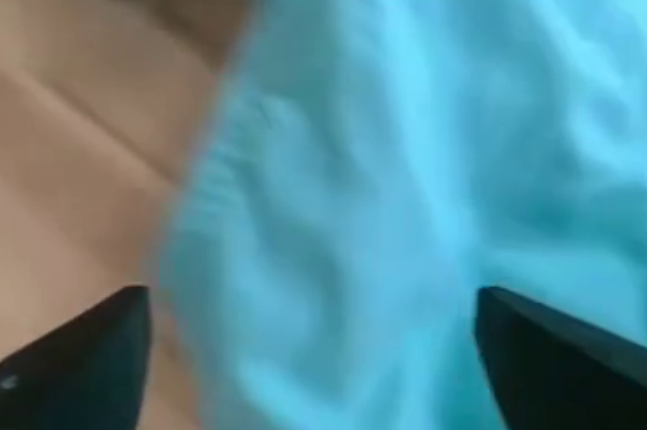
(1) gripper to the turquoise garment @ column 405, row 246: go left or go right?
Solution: right
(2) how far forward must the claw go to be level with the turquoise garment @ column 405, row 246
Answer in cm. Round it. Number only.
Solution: 6
